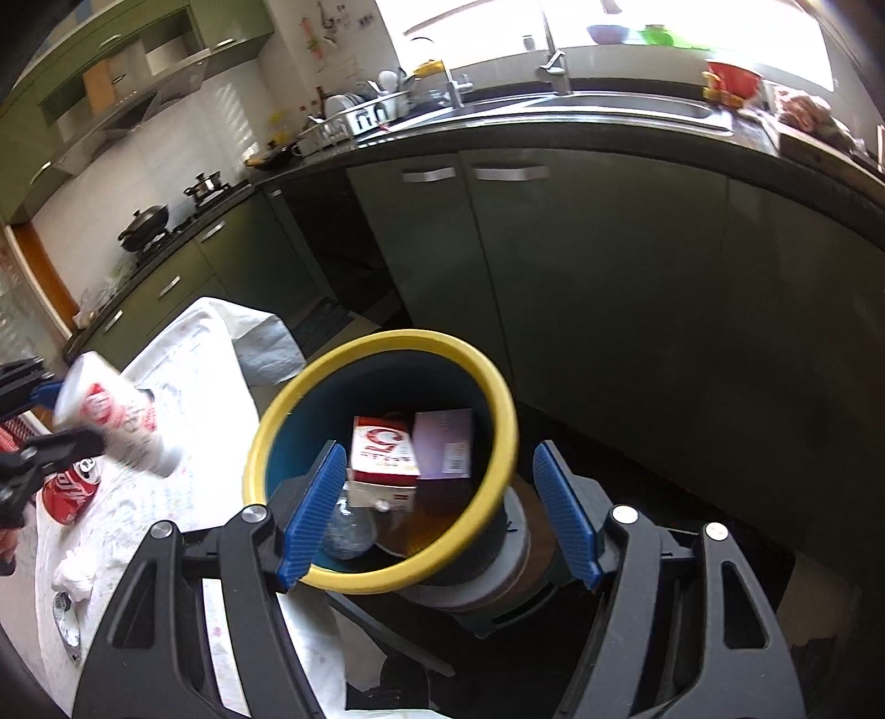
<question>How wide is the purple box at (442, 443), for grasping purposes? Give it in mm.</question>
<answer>54 mm</answer>
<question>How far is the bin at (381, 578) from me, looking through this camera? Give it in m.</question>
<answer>0.165 m</answer>
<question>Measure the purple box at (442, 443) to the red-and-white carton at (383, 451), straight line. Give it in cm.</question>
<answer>5.2 cm</answer>
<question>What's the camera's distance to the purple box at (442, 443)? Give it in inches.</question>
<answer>11.4 in</answer>
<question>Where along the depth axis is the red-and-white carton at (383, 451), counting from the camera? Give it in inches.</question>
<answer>10.8 in</answer>
